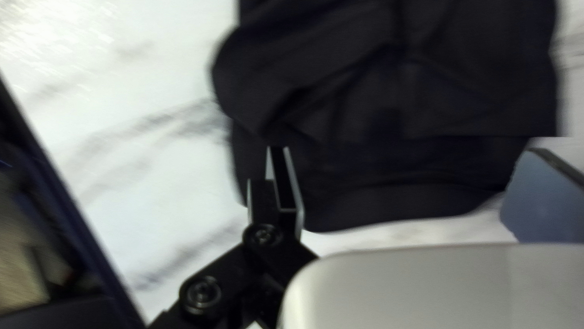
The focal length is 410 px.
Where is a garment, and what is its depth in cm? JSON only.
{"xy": [384, 70], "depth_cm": 31.9}
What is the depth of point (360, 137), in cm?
33.9
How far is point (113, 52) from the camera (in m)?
0.321
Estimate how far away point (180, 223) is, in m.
0.390
